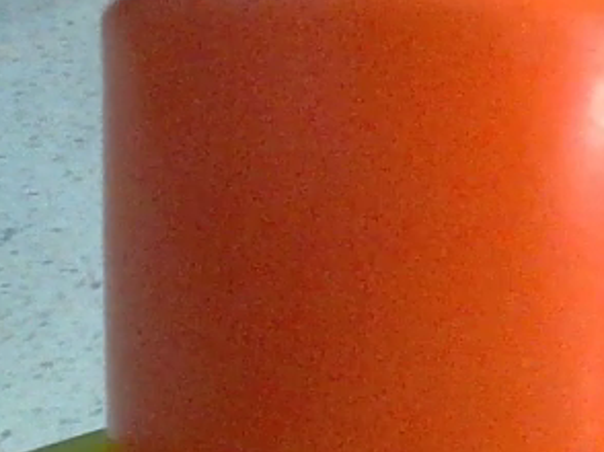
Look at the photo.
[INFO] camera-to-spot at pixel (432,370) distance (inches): 1.9
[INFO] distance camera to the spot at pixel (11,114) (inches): 16.3
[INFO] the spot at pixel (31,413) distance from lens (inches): 12.7
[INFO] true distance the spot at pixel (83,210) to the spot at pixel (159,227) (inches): 13.7
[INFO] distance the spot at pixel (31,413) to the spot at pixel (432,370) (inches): 11.8
